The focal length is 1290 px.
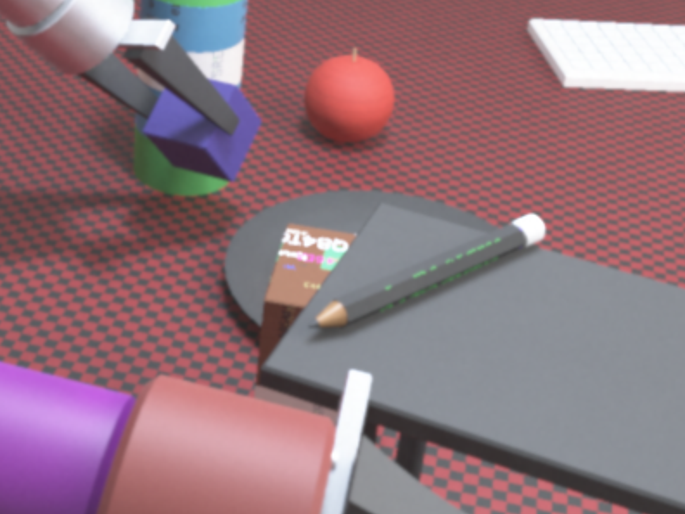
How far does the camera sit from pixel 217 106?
2.733ft

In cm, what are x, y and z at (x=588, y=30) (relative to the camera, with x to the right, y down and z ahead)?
(24.3, -22.4, 127.5)

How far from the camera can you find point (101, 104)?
1.062 metres

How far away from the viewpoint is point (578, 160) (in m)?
1.074

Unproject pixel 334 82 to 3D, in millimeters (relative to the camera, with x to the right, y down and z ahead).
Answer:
(-6, -138, 1013)

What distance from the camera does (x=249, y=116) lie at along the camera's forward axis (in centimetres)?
88.0

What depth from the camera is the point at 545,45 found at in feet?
4.081

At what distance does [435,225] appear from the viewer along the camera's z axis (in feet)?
1.484

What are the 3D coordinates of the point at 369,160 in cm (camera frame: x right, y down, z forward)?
(2.1, -7.7, 103.3)

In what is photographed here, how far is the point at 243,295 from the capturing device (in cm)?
82.7

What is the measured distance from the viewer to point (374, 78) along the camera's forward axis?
101.9 centimetres

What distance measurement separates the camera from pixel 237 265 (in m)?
0.855
